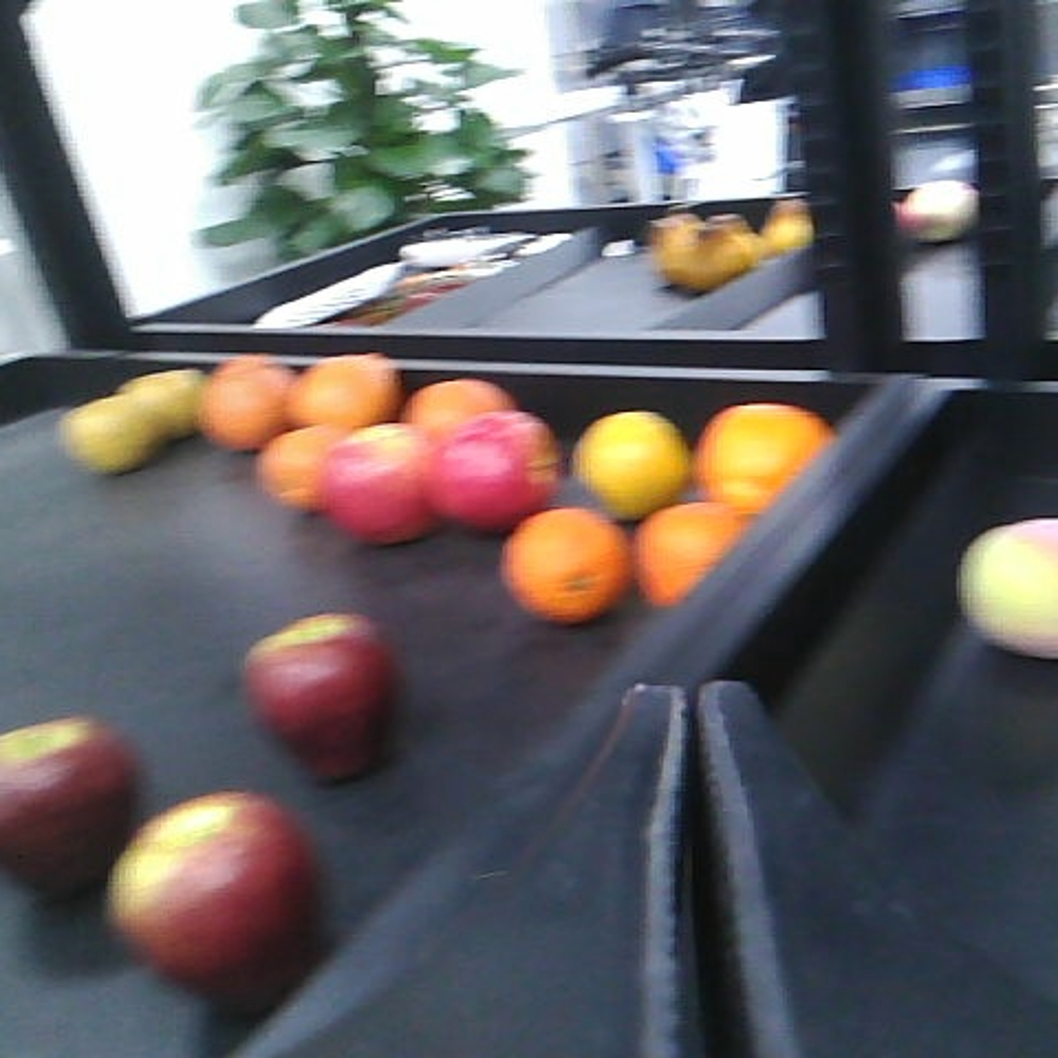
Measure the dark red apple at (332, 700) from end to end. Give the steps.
Physical span ≈ 8.7 cm
Edges: (294, 623), (367, 769)
Span in the image = √((367 - 294)² + (769 - 623)²) = 163 px
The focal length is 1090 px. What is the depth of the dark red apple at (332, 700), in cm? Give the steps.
Distance from the camera = focal length · physical span / span in the image = 1090 · 8.7 / 163 = 58.2 cm
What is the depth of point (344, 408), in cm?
105.5
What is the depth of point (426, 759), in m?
0.598
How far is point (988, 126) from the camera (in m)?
0.770
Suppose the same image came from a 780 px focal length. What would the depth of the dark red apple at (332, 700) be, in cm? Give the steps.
Distance from the camera = focal length · physical span / span in the image = 780 · 8.7 / 163 = 41.6 cm
